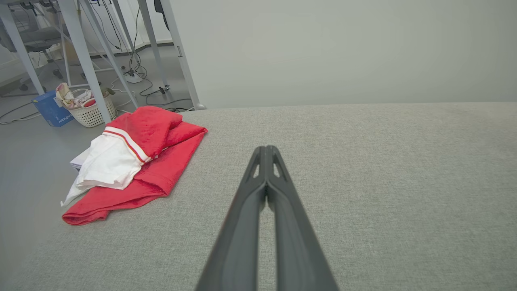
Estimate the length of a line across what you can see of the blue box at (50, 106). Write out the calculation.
Physical size ~ 20.6 cm
Endpoints: (43, 94), (62, 125)
Size in the image = sqrt((62 - 43)**2 + (125 - 94)**2) = 36 px
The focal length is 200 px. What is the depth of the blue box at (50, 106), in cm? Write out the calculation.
Distance = focal length * physical size / size in the image = 200 * 20.6 / 36 = 114.4 cm
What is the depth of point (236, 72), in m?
0.65
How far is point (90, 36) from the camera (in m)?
2.30
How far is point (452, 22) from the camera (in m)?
0.47
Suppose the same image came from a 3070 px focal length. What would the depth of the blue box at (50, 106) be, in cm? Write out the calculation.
Distance = focal length * physical size / size in the image = 3070 * 20.6 / 36 = 1756.7 cm
